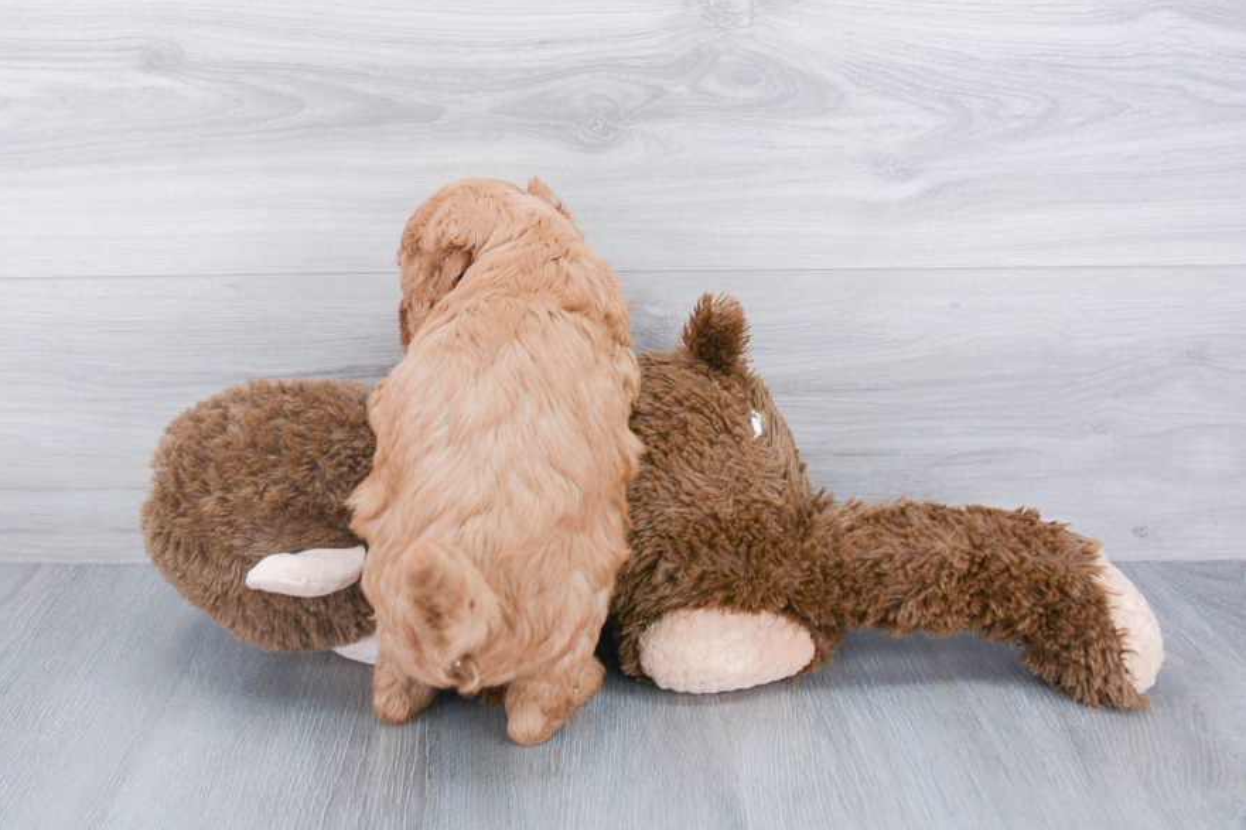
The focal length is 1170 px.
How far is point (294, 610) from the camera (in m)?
0.689
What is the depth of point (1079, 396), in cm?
82.9
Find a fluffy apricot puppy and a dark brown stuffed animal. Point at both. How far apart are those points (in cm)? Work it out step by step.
Fluffy apricot puppy: pixel (499, 460), depth ≈ 59.5 cm
Dark brown stuffed animal: pixel (688, 543), depth ≈ 68.3 cm
Difference in the image plane ≈ 12.0 cm
Depth difference = 68.3 − 59.5 = 8.8 cm
Distance = √(difference in the image plane² + depth difference²) = √(12.0² + 8.8²) = 14.9 cm
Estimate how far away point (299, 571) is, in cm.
66.3
